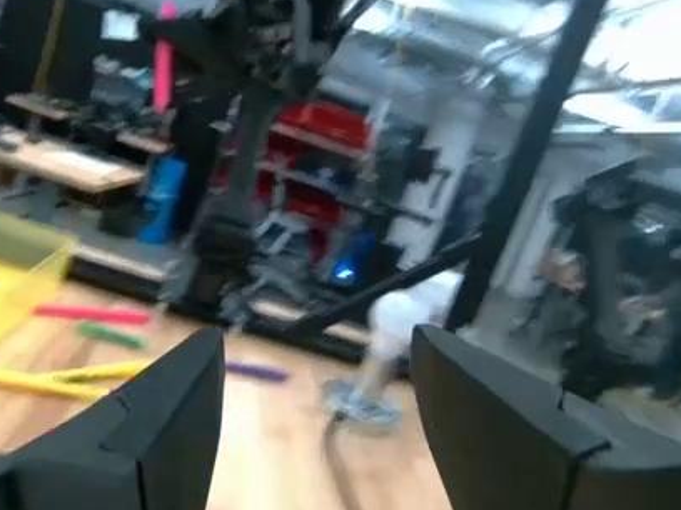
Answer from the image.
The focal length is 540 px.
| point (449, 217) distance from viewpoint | 496.5 centimeters |
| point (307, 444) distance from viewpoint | 53.4 centimeters |
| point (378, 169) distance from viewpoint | 458.1 centimeters |
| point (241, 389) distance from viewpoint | 59.4 centimeters |
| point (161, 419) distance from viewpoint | 6.4 centimeters |
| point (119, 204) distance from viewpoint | 212.8 centimeters |
